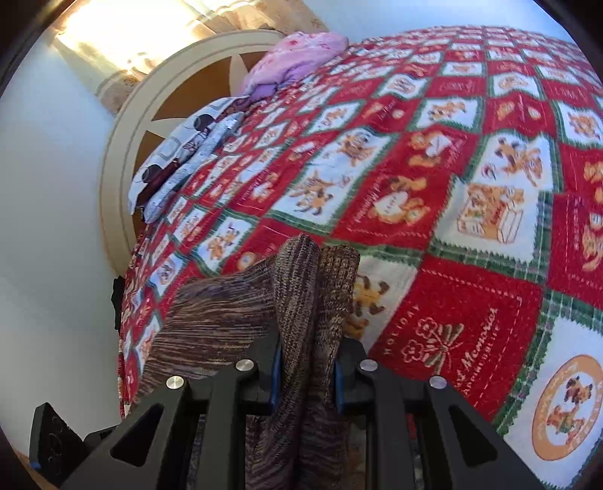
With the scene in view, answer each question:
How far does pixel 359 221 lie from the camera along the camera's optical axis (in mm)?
181

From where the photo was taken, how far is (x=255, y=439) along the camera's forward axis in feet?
0.28

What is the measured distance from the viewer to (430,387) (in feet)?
0.20

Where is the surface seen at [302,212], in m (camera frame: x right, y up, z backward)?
(0.000, 0.046, -0.224)

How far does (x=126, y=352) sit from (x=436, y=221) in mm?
479

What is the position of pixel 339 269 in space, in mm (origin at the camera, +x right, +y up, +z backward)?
(17, -5, -111)

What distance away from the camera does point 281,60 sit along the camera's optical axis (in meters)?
0.74

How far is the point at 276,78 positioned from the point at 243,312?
40.23 inches

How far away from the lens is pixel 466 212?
0.13 m

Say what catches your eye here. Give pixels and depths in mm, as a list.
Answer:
- headboard (158, 112): 782 mm

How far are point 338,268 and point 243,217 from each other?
0.662 ft

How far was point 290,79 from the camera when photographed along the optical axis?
740 millimetres

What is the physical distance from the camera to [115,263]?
866 mm

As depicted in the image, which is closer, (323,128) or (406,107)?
(406,107)

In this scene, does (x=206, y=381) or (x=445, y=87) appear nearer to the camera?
(x=206, y=381)

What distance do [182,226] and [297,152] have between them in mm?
292

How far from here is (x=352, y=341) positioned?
96 millimetres
